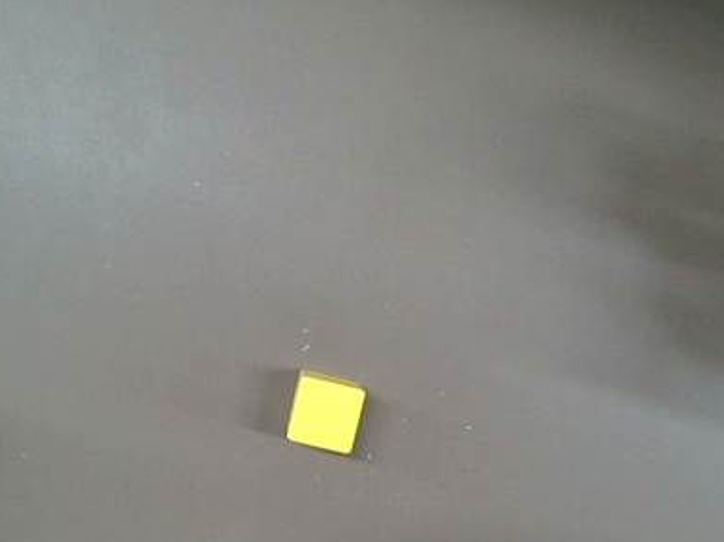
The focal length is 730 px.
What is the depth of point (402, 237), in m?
0.58
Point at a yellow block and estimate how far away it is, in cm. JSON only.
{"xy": [329, 404], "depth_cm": 53.9}
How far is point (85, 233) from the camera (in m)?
0.57
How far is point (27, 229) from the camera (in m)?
0.57
